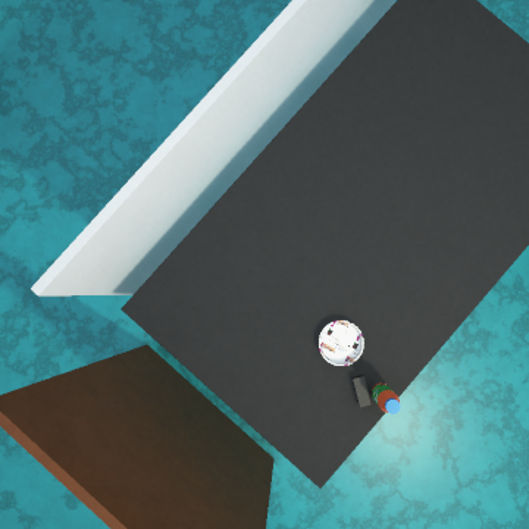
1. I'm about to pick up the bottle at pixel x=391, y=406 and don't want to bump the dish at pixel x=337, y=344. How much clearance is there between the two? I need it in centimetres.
7.6
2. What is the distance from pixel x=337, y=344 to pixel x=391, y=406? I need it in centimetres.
20.5
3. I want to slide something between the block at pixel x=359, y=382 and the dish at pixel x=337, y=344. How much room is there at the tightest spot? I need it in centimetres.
3.3
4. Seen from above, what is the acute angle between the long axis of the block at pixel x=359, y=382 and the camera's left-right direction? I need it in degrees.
76
